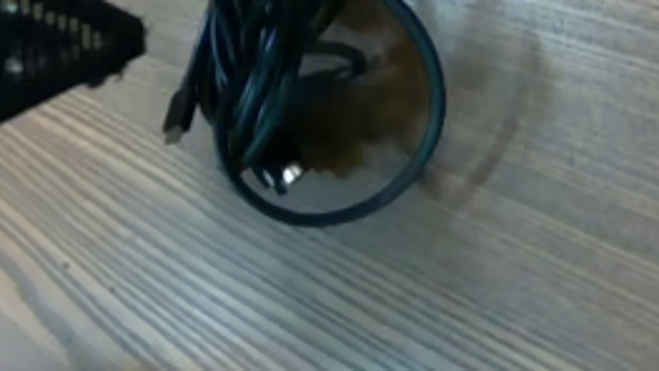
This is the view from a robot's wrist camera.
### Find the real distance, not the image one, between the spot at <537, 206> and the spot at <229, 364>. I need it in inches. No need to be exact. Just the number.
7

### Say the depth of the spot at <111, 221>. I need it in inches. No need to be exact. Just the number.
18

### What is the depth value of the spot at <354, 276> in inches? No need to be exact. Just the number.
14

